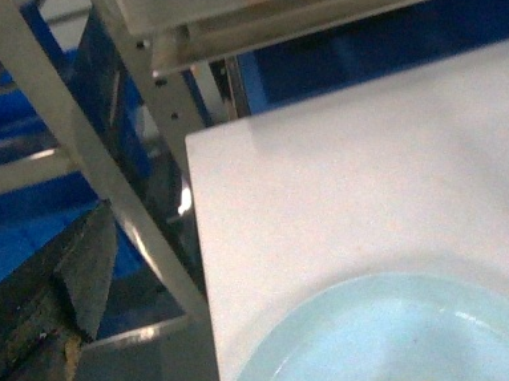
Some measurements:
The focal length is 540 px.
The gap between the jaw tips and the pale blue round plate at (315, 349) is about 20.4 cm.
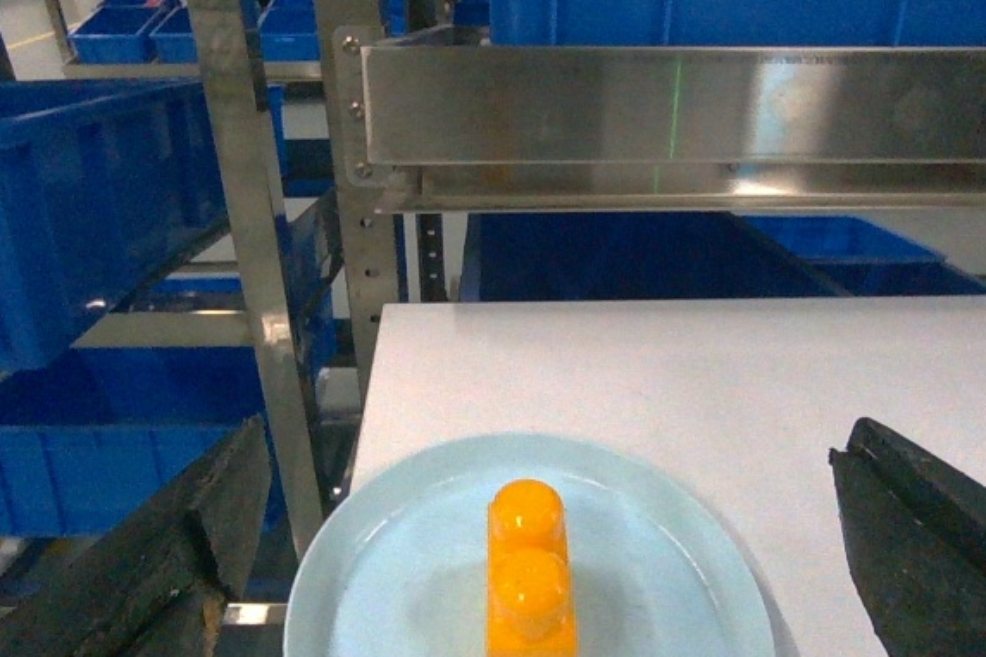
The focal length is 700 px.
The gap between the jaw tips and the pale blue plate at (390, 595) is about 21.6 cm.
